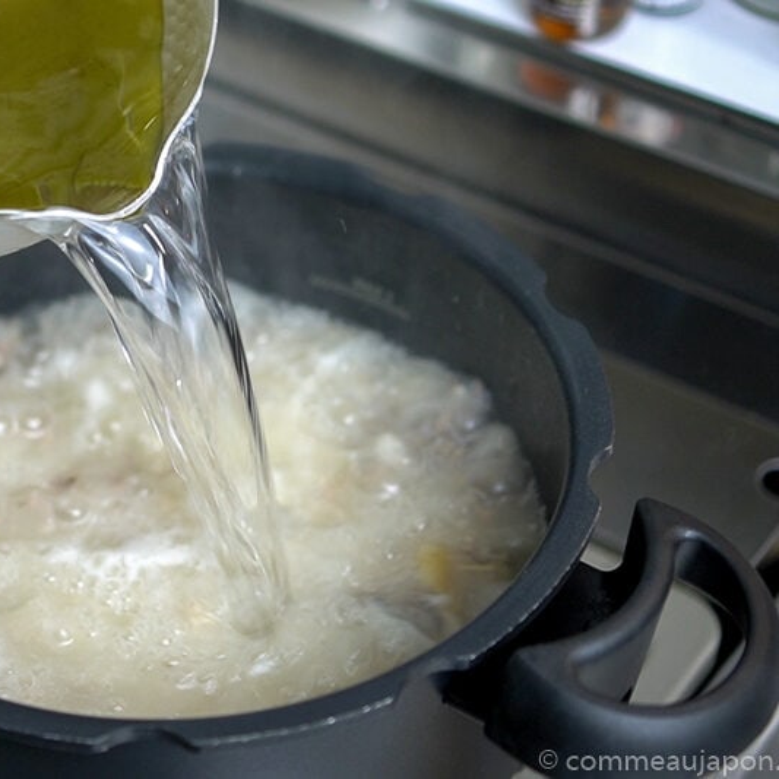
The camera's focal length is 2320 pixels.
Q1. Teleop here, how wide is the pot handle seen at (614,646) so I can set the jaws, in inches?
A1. 2.9 in.

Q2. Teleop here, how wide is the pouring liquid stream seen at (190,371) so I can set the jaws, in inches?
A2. 1.3 in.

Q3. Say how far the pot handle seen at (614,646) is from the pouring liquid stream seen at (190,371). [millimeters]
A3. 169 mm.

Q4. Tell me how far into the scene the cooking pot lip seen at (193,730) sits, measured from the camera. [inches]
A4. 22.2 in.

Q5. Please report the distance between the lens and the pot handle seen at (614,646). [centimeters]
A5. 57.8 cm.

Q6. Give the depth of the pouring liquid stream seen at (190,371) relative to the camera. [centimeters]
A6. 68.9 cm.

